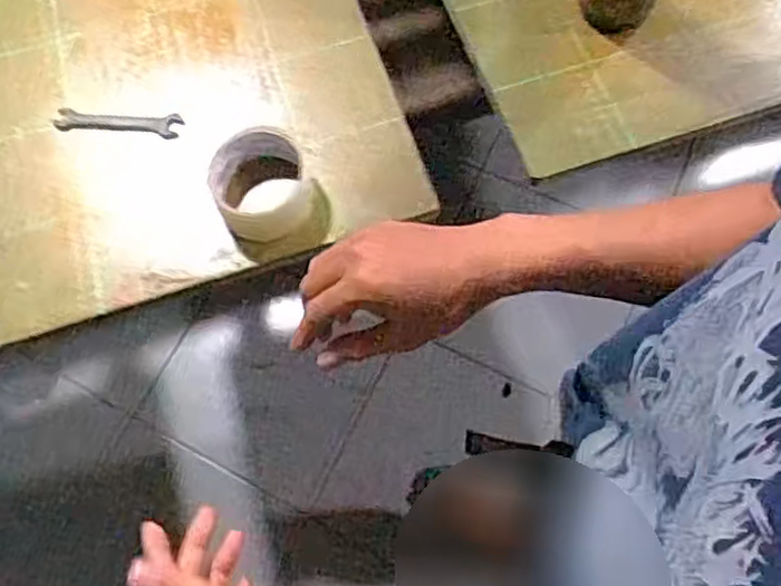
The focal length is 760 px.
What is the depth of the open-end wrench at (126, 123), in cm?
72.6
